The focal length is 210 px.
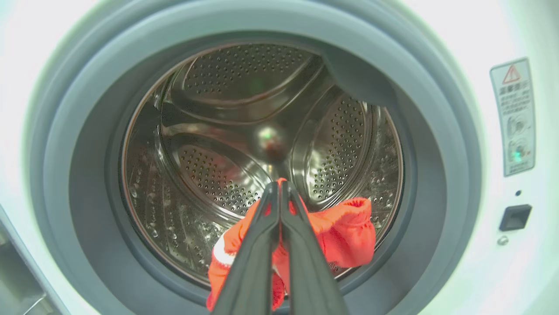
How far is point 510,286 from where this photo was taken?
0.159 m

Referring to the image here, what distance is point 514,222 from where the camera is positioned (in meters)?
0.141
